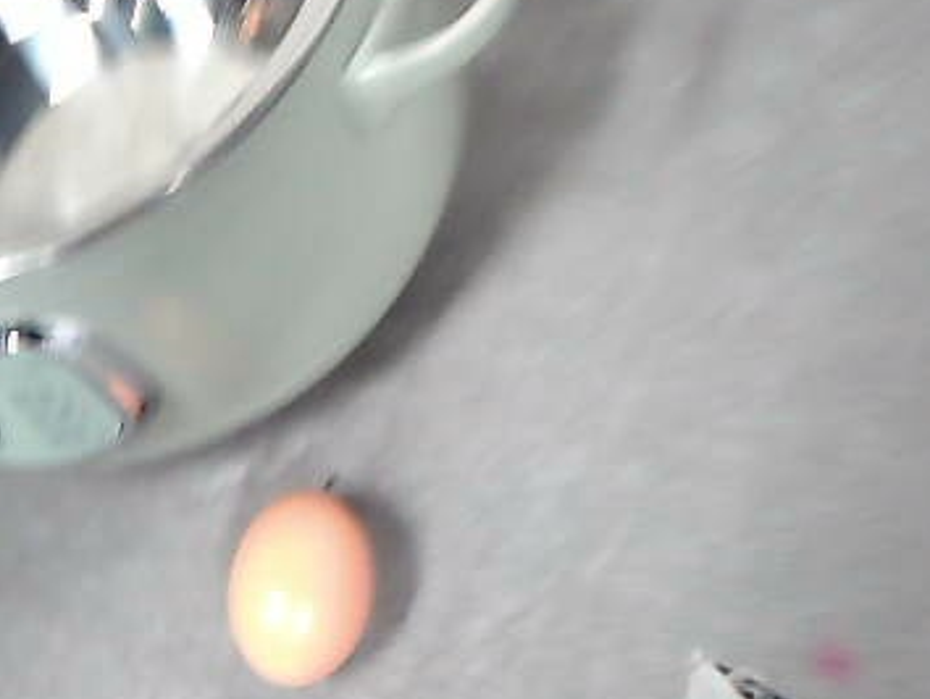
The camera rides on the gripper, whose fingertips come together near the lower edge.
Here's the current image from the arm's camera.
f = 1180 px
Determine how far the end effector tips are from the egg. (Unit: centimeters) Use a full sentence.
The egg is located 20.8 cm from the end effector's fingertips.
